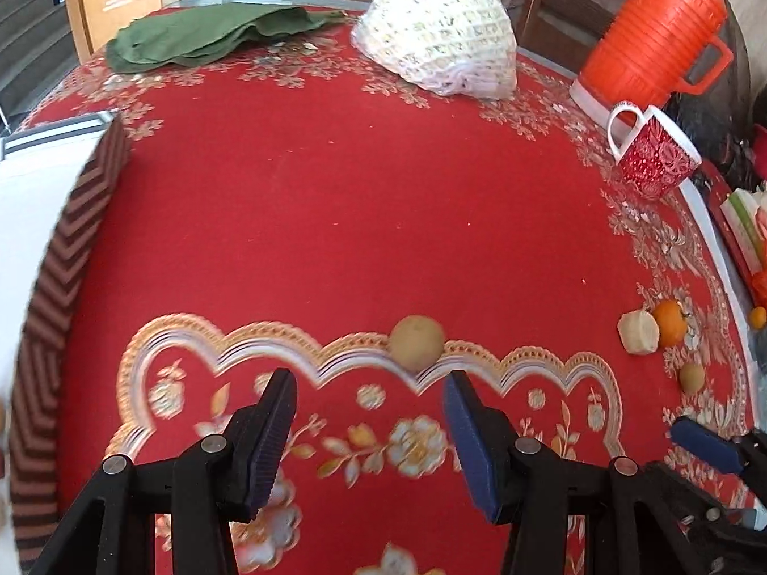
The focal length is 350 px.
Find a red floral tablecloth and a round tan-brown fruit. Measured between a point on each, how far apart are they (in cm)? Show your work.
Red floral tablecloth: pixel (360, 197), depth ~ 20.0 cm
Round tan-brown fruit: pixel (417, 344), depth ~ 14.4 cm
Offset in the image plane ~ 8.2 cm
Depth offset = 20.0 - 14.4 = 5.6 cm
Total distance = sqrt(offset in the image plane**2 + depth offset**2) = sqrt(8.2**2 + 5.6**2) = 9.9 cm
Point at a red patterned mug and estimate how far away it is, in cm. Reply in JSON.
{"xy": [653, 155], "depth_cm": 24.7}
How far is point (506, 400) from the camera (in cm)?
16.1
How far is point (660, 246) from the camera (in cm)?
25.9
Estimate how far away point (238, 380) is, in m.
0.14
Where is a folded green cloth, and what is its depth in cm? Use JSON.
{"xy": [203, 34], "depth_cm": 23.9}
